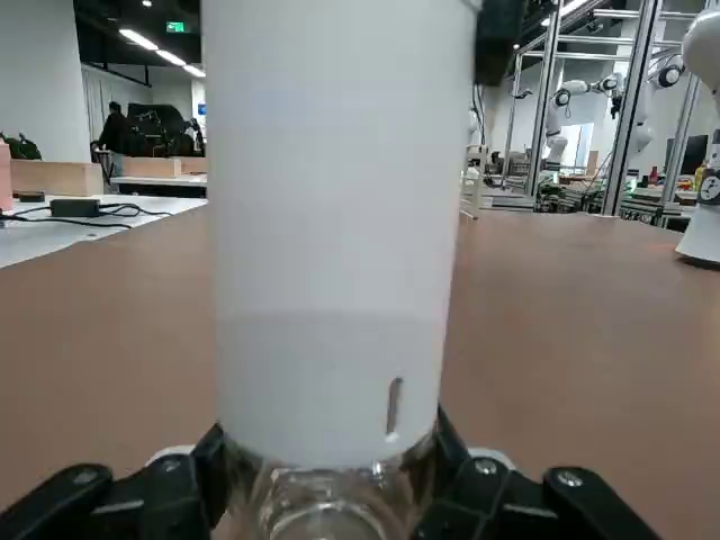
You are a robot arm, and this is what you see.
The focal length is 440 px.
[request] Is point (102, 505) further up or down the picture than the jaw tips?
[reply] down
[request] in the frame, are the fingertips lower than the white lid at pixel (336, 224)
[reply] yes
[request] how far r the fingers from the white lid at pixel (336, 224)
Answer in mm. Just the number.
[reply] 90
